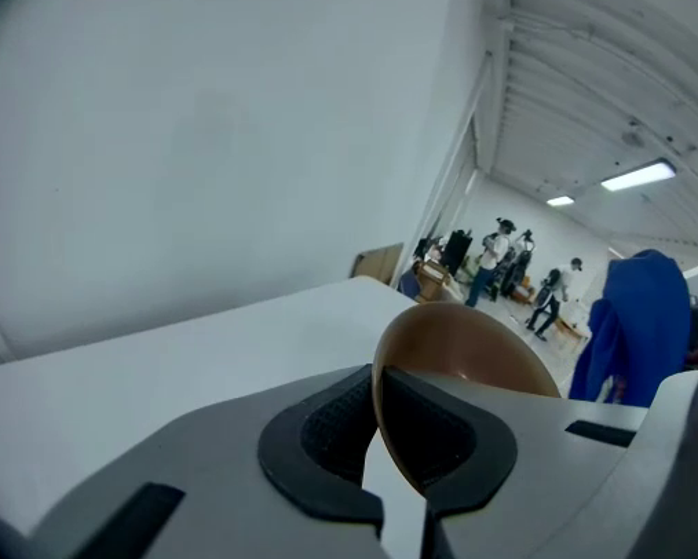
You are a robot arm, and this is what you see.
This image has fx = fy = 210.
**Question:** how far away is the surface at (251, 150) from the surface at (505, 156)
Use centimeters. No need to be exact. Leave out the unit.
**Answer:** 464

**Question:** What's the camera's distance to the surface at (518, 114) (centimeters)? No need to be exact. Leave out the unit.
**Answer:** 163

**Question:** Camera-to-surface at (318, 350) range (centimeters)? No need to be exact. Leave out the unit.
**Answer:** 37

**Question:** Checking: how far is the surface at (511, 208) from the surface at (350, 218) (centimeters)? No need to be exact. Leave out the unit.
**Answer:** 516

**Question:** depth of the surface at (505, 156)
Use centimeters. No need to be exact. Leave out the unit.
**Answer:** 296

